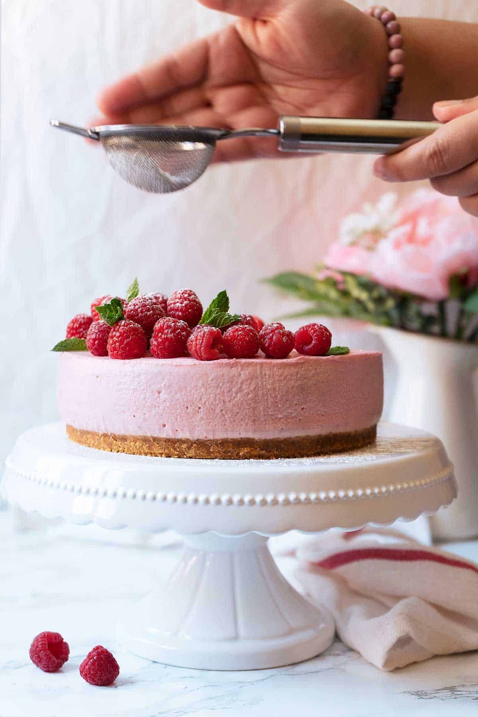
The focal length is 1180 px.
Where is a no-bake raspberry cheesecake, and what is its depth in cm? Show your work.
Pixel: (213, 384)
Endpoints: (58, 370), (382, 398)
Apparent size = √((382 - 58)² + (398 - 370)²) = 325 px
Actual size ≈ 17.1 cm
Depth = focal length · actual size / apparent size = 1180 · 17.1 / 325 = 62.1 cm
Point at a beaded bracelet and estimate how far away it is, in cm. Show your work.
Pixel: (392, 58)
Endpoints: (387, 8), (391, 118)
Apparent size = √((391 - 387)² + (118 - 8)²) = 110 px
Actual size ≈ 7.2 cm
Depth = focal length · actual size / apparent size = 1180 · 7.2 / 110 = 77.2 cm
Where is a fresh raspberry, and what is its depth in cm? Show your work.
Pixel: (144, 312)
Endpoints: (132, 299), (154, 324)
Apparent size = √((154 - 132)² + (324 - 299)²) = 33 px
Actual size ≈ 1.8 cm
Depth = focal length · actual size / apparent size = 1180 · 1.8 / 33 = 64.4 cm
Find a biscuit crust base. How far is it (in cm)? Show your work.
Pixel: (224, 445)
Endpoints: (69, 437), (372, 441)
Apparent size = √((372 - 69)² + (441 - 437)²) = 303 px
Actual size ≈ 16.0 cm
Depth = focal length · actual size / apparent size = 1180 · 16.0 / 303 = 62.3 cm
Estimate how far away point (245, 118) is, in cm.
83.3
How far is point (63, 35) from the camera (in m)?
0.904
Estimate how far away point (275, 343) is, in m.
0.620
